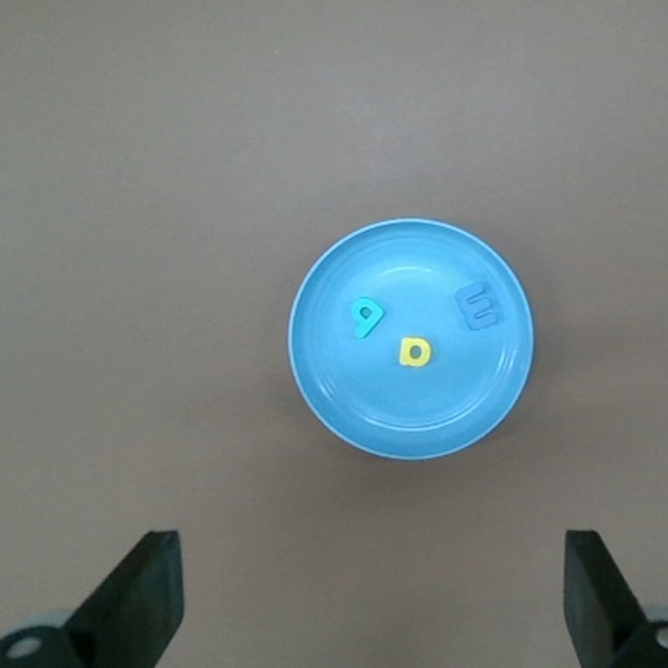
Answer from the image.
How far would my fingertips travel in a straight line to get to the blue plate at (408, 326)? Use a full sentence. The blue plate sits 15.0 inches from the gripper's fingertips.
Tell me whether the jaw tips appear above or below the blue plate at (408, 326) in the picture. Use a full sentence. In the picture, the jaw tips are below the blue plate at (408, 326).
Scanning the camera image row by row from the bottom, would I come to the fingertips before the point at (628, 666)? No.
